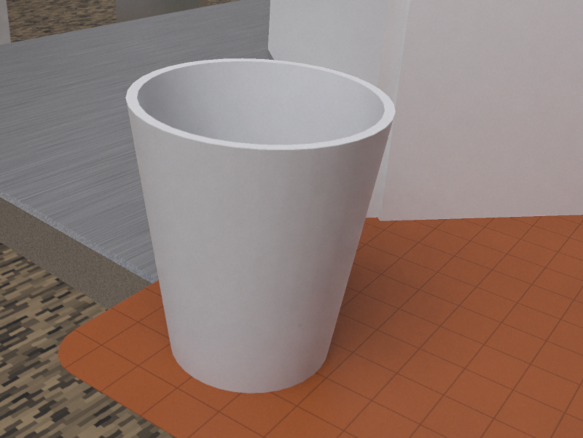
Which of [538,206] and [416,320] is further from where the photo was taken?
[538,206]

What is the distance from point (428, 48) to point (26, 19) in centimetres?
410.7

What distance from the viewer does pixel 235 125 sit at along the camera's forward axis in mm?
254

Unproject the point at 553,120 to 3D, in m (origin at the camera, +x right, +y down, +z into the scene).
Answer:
(0.115, -0.043, 0.332)

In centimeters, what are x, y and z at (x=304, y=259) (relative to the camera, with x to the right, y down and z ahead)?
(0.4, 1.1, 20.7)

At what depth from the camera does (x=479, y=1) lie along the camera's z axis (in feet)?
0.98

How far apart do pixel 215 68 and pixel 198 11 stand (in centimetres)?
45.3

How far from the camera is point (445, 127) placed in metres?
0.32

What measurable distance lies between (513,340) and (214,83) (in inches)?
5.39

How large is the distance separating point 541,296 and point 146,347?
6.01 inches

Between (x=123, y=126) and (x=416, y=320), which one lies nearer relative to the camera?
(x=416, y=320)

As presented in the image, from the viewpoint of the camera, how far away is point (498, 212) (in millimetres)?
350

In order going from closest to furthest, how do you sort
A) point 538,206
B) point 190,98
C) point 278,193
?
point 278,193 < point 190,98 < point 538,206

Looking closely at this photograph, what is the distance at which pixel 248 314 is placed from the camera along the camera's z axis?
215 millimetres

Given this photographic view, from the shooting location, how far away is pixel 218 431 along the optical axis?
0.717 ft

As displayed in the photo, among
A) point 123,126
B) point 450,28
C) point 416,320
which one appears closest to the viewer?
point 416,320

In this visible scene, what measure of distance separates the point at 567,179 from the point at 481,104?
0.203ft

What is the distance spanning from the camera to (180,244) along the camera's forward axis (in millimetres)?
209

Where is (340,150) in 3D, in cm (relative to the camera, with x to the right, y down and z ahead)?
(1.2, -1.7, 19.0)

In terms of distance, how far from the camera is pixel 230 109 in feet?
0.82

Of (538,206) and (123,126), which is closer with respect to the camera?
(538,206)

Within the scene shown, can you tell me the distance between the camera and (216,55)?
55.6 cm

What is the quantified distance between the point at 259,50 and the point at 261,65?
1.105 ft
